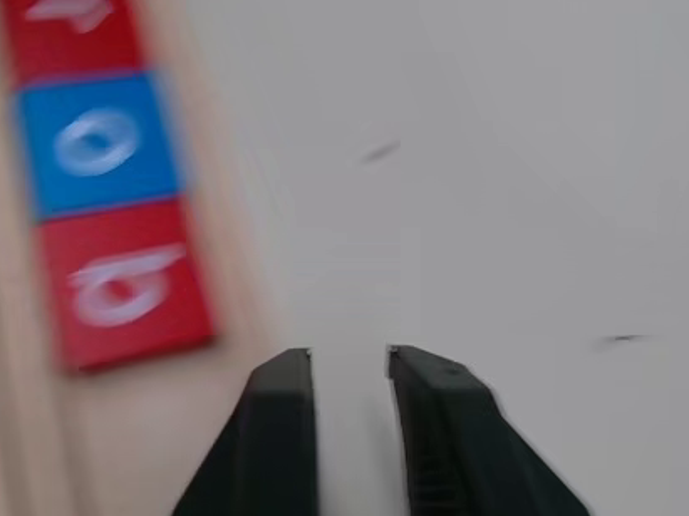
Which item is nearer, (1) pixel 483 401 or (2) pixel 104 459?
(1) pixel 483 401

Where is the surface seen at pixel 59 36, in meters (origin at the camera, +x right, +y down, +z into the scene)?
(-0.062, -0.048, 0.142)

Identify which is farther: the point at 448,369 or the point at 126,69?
the point at 126,69

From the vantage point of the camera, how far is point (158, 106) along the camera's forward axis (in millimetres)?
140

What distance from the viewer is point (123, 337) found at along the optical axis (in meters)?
0.117

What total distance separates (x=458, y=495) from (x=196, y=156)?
3.79 inches

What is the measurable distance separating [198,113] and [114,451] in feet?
0.247

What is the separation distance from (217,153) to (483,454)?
0.311 ft

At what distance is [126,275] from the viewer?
0.400 ft

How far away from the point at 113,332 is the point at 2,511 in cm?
3.6

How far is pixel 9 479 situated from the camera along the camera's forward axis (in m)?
0.108

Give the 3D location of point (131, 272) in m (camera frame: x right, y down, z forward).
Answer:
(-0.040, 0.003, 0.122)

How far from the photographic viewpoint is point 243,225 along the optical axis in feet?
0.450

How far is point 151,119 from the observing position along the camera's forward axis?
0.454 feet

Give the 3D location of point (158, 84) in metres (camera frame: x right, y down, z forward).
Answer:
(-0.041, -0.038, 0.143)

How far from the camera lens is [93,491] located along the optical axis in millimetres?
110

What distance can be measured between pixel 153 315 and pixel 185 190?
28 mm

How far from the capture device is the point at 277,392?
7.6 centimetres

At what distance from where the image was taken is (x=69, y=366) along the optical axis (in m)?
0.117

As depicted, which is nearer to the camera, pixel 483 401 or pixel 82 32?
pixel 483 401
